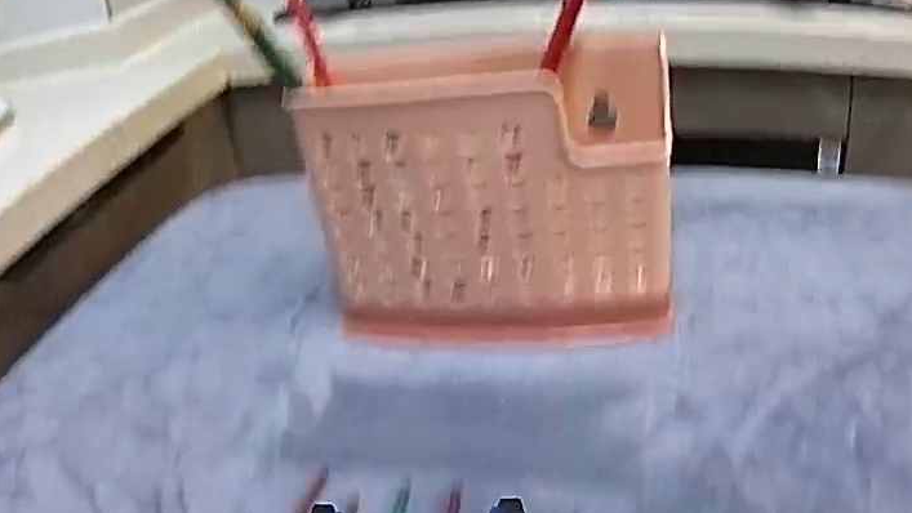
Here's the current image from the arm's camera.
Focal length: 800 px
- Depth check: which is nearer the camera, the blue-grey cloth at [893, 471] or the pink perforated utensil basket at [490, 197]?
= blue-grey cloth
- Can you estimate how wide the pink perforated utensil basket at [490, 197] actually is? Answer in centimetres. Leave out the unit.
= 17.8
